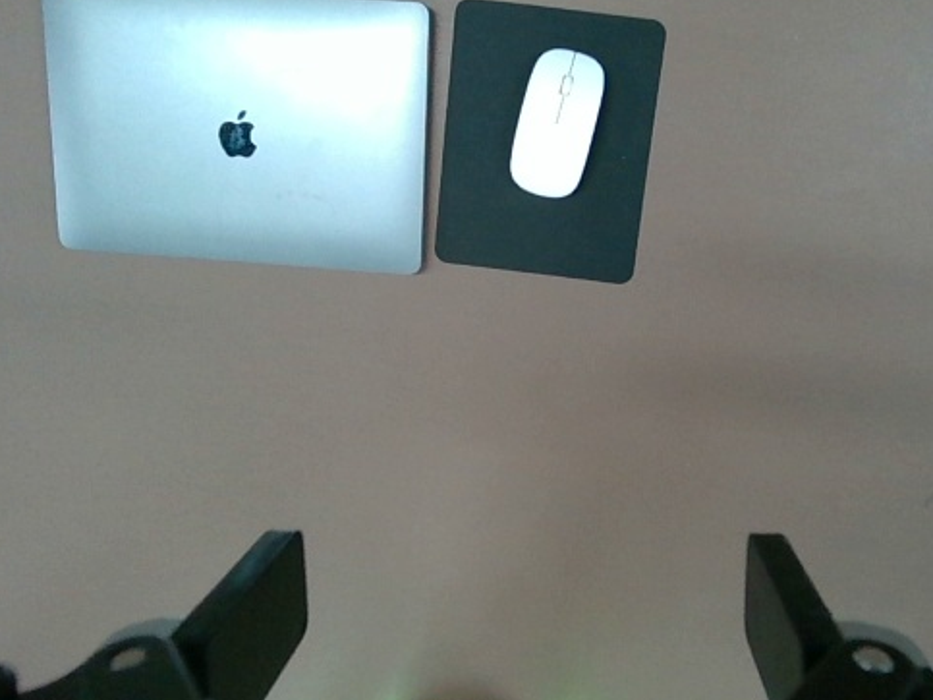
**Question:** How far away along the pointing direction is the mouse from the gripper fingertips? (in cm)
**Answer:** 42.4cm

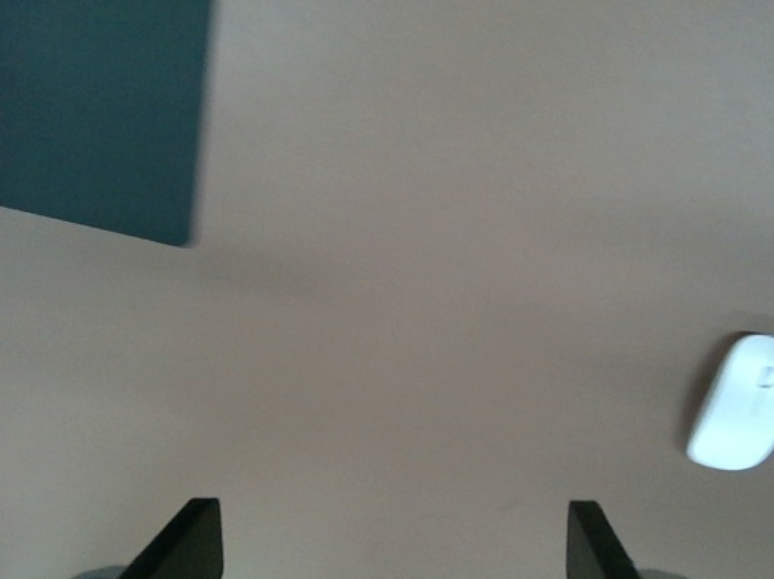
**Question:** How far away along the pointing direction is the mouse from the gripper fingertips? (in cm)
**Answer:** 25.4cm

